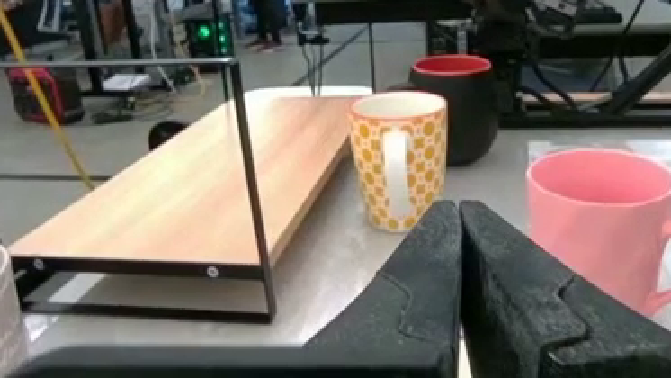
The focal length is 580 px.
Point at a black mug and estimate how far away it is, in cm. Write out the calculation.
Position in the image: (457, 76)
Endpoints: (441, 55), (487, 151)
Apparent span = √((487 − 441)² + (151 − 55)²) = 106 px
True span ≈ 11.9 cm
Depth = focal length × true span ÷ apparent span = 580 × 11.9 ÷ 106 = 65.1 cm
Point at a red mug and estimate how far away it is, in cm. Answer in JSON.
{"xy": [585, 234], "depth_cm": 33.3}
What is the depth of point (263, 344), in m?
0.37
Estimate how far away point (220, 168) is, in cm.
54.0
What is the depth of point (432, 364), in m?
0.04
